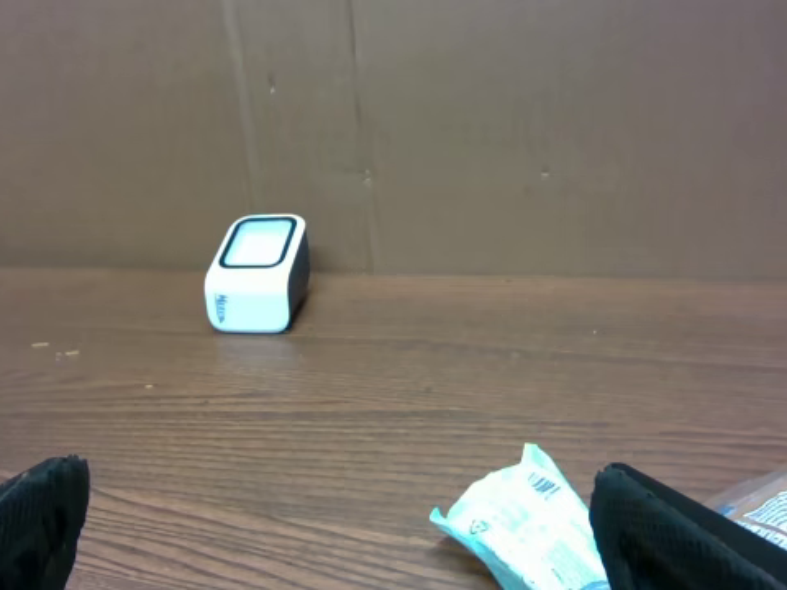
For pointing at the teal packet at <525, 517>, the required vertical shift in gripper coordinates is down.
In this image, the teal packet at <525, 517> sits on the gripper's right.
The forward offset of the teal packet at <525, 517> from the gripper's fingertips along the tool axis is 12.7 cm.
